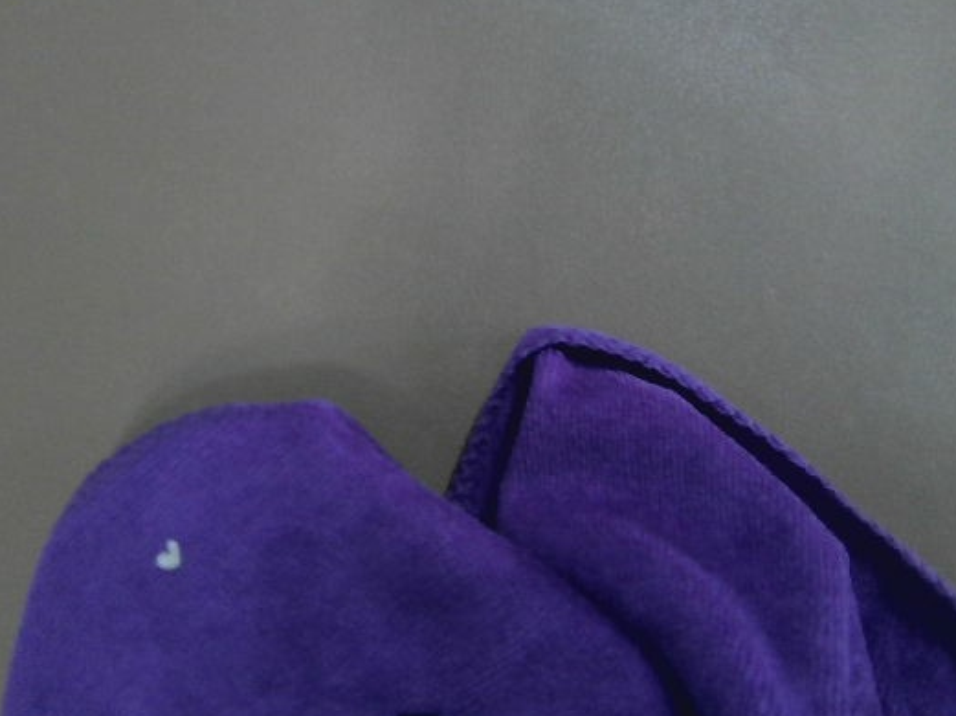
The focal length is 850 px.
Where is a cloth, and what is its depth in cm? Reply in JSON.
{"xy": [630, 566], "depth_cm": 16.3}
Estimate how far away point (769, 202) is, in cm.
19.9
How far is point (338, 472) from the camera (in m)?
0.167
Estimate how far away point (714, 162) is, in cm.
20.0
